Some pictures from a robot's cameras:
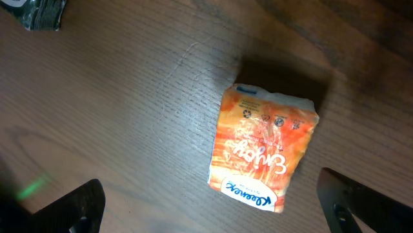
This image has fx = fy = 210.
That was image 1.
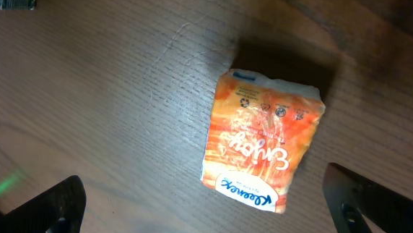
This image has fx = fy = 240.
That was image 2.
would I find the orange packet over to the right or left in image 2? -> Right.
